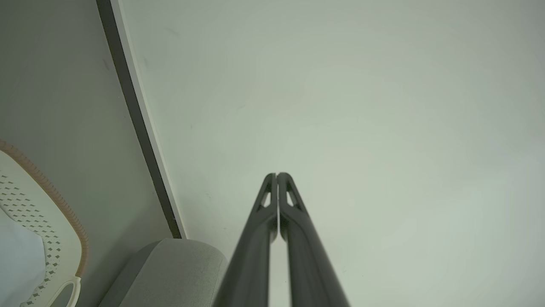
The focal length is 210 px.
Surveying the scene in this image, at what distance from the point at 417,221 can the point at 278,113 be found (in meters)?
0.731

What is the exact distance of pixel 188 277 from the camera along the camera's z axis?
59.4cm

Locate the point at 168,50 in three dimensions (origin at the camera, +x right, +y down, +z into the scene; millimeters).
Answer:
(-297, -316, 582)

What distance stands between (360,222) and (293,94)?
23.44 inches

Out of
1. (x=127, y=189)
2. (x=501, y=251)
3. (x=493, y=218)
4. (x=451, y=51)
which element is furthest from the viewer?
(x=501, y=251)

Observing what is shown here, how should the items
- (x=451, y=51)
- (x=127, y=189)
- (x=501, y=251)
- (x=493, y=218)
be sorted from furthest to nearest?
(x=501, y=251) → (x=493, y=218) → (x=127, y=189) → (x=451, y=51)

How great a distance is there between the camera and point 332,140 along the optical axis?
69.7cm

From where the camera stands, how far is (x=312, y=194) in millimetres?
806

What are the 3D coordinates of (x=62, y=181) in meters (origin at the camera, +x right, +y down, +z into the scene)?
(-0.484, 0.045, 0.458)

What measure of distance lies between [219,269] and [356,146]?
598 mm

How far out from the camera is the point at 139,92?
630 mm

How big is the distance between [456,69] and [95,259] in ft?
3.745

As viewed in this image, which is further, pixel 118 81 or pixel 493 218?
pixel 493 218

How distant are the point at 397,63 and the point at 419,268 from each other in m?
0.970

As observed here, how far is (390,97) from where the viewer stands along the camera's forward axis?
62.3 centimetres

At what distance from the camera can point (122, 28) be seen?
0.547m

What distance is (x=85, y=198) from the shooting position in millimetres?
519

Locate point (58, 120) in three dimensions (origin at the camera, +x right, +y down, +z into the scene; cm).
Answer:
(-48.2, -9.4, 44.8)

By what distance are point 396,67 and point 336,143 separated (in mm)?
276

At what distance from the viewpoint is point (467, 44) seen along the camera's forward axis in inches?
21.40

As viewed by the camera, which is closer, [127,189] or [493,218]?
[127,189]

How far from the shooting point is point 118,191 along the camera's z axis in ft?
2.068

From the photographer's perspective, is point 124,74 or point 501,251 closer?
point 124,74
